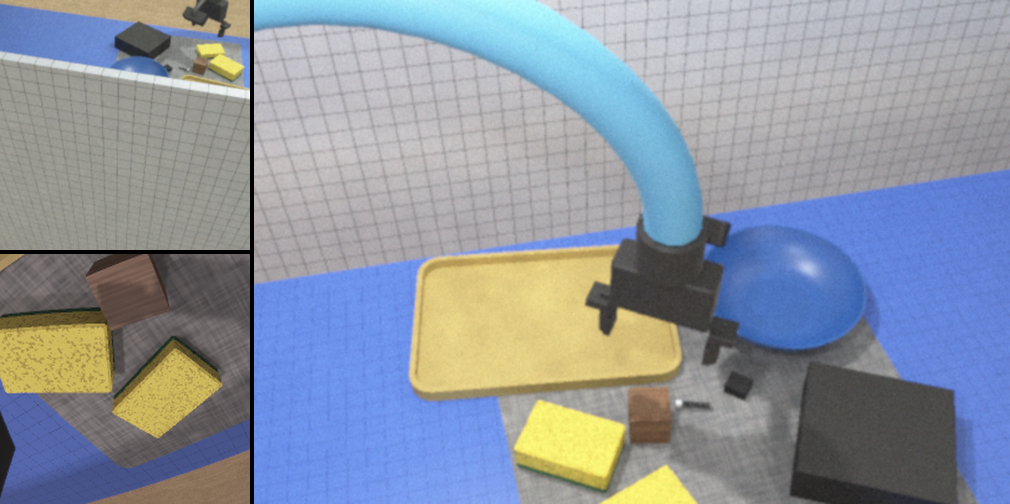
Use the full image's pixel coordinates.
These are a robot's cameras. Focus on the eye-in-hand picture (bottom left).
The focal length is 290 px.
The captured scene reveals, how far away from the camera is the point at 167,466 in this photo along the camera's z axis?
0.341 meters

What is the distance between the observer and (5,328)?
0.208 metres

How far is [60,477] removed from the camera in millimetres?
369

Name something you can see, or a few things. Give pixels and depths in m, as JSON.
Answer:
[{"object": "sponge", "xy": [54, 351], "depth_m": 0.214}, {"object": "block", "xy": [128, 286], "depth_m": 0.175}]

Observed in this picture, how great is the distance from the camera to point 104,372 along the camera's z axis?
22.4 centimetres

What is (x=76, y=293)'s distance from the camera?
0.722 feet

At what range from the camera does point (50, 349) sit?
0.699 feet

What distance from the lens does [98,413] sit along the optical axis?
0.967ft

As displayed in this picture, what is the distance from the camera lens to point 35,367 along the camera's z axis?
224mm
